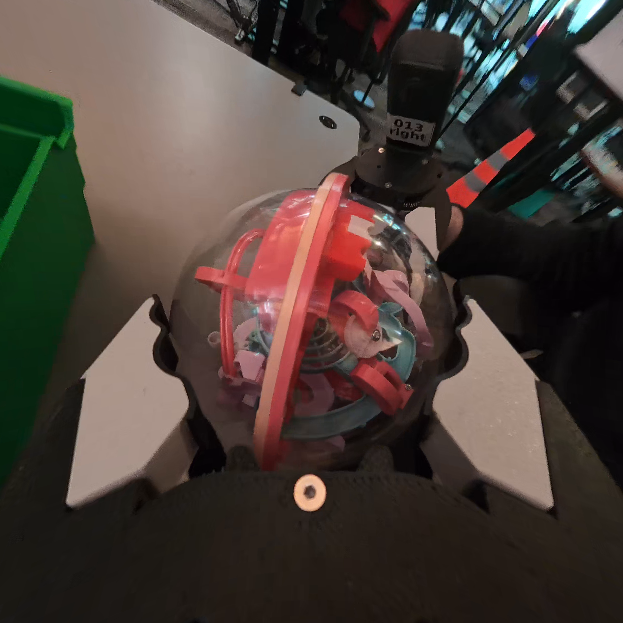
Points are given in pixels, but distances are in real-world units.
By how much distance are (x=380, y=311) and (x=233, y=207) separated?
248 mm

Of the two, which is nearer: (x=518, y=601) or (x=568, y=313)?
(x=518, y=601)

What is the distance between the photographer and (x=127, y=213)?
0.242 metres

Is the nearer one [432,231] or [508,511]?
[508,511]

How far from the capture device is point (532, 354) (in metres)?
0.290

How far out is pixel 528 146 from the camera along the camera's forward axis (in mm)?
1731

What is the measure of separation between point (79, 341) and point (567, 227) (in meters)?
0.528

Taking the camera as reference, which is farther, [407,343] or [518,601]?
[407,343]

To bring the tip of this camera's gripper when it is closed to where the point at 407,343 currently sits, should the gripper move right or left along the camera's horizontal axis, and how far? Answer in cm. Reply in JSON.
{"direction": "right", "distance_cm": 4.0}

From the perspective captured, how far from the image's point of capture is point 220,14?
2.069m

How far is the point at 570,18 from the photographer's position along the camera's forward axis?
2384mm

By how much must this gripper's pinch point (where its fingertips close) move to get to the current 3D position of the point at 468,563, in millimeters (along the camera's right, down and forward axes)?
(25, 55, -111)

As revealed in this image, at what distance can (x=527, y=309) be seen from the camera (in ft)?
0.982

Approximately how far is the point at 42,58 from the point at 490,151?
7.973ft

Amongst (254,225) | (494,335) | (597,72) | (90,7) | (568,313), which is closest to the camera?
(494,335)

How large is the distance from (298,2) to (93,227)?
106.38 inches

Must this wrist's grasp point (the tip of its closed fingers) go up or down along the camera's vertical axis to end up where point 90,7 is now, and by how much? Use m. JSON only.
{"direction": "up", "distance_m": 0.396}

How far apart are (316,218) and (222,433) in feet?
0.308

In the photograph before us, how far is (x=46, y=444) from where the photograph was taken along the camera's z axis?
0.200 feet

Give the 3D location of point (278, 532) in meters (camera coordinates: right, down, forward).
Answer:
(-0.006, 0.037, 0.044)

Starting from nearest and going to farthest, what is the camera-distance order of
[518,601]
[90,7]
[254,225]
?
[518,601]
[254,225]
[90,7]

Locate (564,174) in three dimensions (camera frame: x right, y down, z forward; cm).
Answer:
(309.5, -167.5, 319.4)

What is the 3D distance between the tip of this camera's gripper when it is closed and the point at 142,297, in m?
0.152

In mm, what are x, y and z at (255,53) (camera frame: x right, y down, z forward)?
(-283, -1299, 1315)

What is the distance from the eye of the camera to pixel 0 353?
0.369ft

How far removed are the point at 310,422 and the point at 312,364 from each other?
0.076 ft

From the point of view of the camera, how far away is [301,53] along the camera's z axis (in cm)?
207.3
